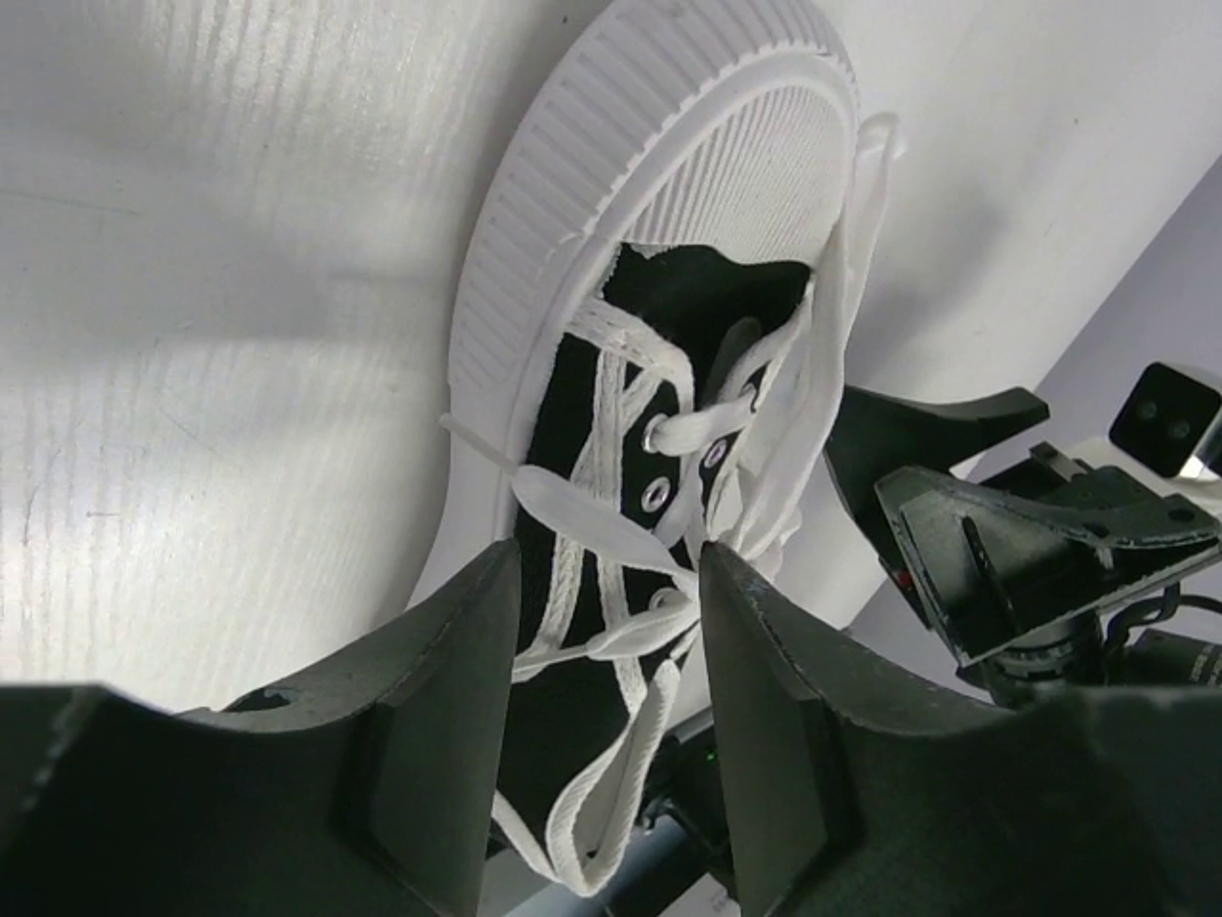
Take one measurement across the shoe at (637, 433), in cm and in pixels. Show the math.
True span ≈ 8.7 cm
Edge pixels: (451, 390), (808, 474)
Span in pixels = √((808 − 451)² + (474 − 390)²) = 367 px
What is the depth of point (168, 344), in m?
0.13
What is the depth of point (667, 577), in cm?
17.5
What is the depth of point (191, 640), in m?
0.18
